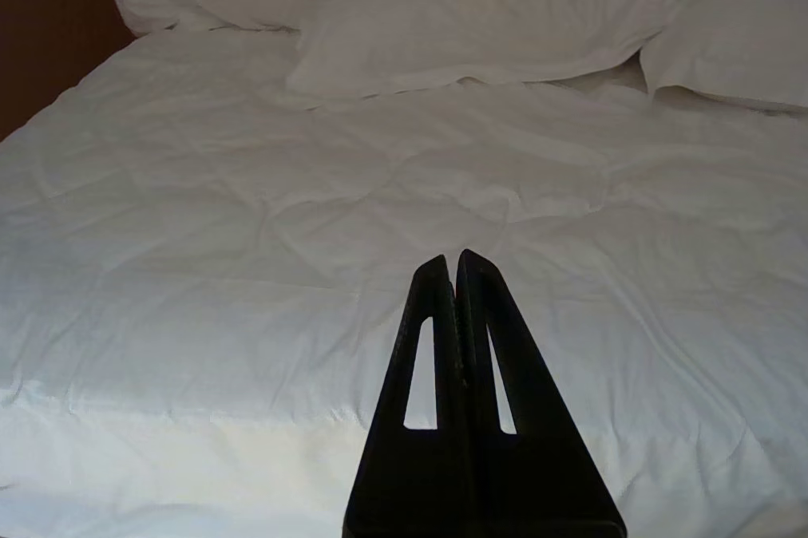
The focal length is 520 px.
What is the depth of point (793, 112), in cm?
81.6
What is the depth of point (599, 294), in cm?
54.8
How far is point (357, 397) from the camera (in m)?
0.480
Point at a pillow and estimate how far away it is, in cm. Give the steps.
Pixel: (383, 46)
Edge pixels: (299, 48), (639, 48)
Span in the image = 639 - 299 = 340 px
Physical span ≈ 59.3 cm
Depth = focal length · physical span / span in the image = 520 · 59.3 / 340 = 90.7 cm
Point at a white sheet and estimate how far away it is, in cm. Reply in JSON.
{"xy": [156, 264], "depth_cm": 60.0}
